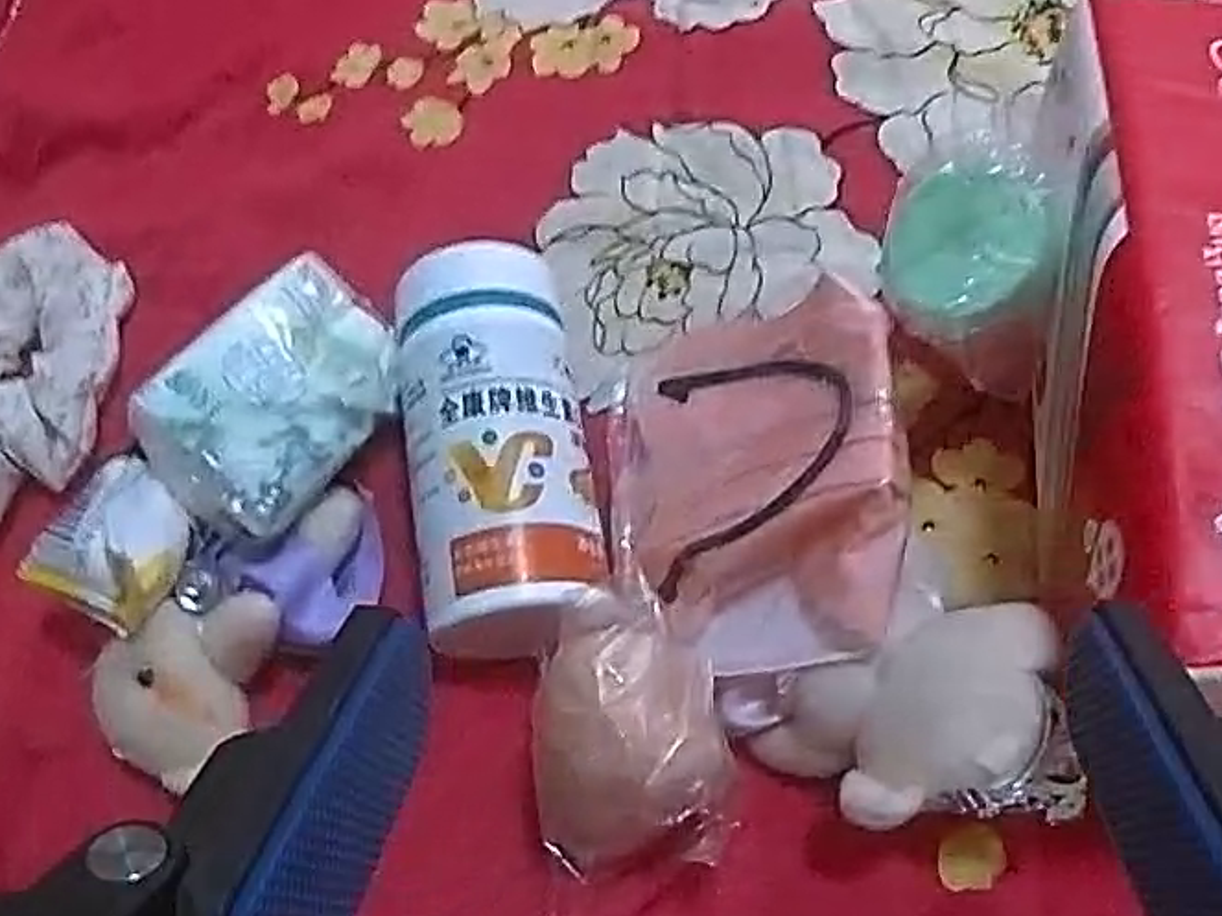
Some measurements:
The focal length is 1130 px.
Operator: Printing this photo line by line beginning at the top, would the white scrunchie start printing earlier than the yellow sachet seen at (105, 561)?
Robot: yes
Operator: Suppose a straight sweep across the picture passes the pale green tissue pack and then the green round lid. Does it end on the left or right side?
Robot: right
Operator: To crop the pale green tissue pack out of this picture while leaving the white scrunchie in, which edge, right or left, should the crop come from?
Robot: right
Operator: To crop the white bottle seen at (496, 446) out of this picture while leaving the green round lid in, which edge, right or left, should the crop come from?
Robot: left
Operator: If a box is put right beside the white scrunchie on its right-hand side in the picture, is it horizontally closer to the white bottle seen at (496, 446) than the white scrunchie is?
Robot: yes
